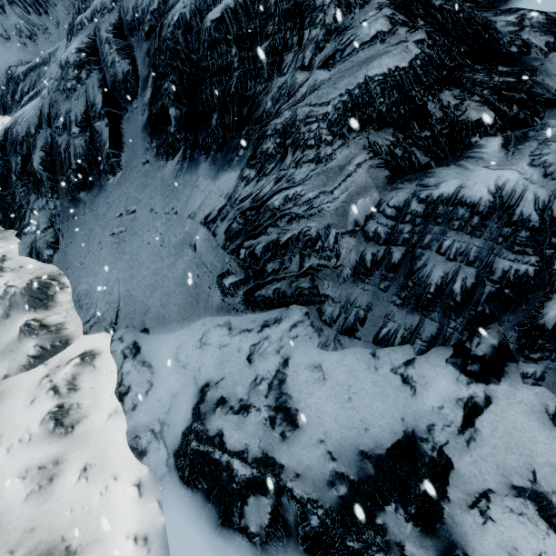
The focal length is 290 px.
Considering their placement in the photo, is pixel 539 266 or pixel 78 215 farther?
pixel 78 215

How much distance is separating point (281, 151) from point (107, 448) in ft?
15.7

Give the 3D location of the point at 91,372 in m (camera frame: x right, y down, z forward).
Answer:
(-2.98, 1.51, 4.66)

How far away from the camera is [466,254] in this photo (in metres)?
2.95

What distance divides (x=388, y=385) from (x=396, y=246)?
156cm

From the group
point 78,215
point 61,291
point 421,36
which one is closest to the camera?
point 421,36

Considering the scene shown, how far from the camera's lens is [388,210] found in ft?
11.1

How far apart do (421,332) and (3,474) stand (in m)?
5.49

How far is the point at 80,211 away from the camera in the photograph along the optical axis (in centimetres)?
658

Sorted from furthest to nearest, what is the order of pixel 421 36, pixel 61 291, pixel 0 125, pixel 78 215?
1. pixel 0 125
2. pixel 78 215
3. pixel 61 291
4. pixel 421 36

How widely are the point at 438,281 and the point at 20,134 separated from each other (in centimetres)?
1030

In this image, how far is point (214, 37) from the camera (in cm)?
484

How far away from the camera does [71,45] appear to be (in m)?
7.91

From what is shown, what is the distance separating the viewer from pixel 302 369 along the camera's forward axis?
3.68 m

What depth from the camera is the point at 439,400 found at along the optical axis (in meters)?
2.92

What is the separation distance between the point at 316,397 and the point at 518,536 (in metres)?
1.92

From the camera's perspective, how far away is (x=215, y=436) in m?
3.38

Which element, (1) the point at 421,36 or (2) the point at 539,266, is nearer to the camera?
(2) the point at 539,266

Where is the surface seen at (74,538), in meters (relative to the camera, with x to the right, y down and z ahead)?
(-2.32, 2.96, 3.35)

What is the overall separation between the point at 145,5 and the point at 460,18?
7.58 meters

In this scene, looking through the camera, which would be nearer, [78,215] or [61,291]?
[61,291]

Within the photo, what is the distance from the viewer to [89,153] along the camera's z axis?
6.74m

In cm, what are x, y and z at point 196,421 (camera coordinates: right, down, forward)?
(-100, 178, 361)
